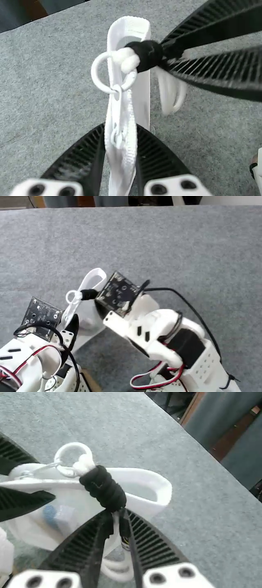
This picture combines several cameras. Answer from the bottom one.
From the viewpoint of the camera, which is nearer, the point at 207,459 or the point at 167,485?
the point at 167,485

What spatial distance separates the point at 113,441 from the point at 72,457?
0.108 meters

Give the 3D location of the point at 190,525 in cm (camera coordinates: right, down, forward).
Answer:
(12.5, 7.7, 37.7)

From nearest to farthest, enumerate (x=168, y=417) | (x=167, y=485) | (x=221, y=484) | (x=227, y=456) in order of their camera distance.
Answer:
(x=167, y=485)
(x=221, y=484)
(x=168, y=417)
(x=227, y=456)

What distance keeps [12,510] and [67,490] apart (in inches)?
1.69

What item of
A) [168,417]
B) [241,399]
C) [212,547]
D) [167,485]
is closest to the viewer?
[167,485]

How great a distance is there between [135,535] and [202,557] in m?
0.296

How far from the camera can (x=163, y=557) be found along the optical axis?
8.8 cm

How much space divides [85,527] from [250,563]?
38.7 centimetres

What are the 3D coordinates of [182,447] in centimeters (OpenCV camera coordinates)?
(14.4, -10.7, 49.7)

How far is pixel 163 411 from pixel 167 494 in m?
0.477

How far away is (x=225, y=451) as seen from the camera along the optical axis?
1055 mm

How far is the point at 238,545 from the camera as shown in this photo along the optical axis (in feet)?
1.242

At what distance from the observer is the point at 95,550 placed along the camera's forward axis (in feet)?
0.311

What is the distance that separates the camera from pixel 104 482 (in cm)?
11.6

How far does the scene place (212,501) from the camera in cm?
42.3

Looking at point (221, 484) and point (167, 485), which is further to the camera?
point (221, 484)

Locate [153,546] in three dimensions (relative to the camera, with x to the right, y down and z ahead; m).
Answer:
(0.013, 0.030, 0.094)

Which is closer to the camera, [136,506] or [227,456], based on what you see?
[136,506]

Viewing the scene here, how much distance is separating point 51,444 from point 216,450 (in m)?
0.986

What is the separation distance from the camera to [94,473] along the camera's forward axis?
114 millimetres

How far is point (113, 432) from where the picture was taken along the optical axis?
467 mm

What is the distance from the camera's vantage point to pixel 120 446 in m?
0.447
